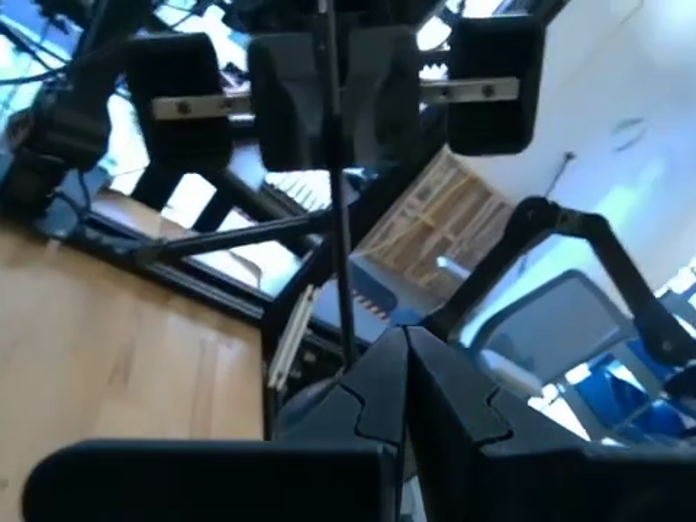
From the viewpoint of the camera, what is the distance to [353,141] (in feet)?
0.62

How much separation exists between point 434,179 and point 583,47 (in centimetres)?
127.8

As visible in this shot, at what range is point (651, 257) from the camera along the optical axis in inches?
123.76

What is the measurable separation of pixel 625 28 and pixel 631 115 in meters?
0.51

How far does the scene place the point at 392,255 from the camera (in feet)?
12.57

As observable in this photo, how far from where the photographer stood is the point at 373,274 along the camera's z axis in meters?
3.47

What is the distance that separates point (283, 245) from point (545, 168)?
288.0cm

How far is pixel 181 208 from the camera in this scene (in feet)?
3.08

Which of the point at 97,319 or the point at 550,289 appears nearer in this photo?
the point at 97,319

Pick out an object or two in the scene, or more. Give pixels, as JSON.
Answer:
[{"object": "stem", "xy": [341, 218]}]

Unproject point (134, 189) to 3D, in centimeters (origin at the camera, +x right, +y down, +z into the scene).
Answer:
(-39.9, -13.4, 88.2)

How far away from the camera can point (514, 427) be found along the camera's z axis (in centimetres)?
6.1

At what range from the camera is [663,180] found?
9.821 feet

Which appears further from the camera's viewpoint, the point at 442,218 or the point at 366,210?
the point at 442,218

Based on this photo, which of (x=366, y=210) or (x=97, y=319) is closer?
(x=97, y=319)

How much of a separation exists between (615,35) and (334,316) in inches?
114.76

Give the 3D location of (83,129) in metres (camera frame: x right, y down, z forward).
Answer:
(-0.298, -0.148, 0.532)

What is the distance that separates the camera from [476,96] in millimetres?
225
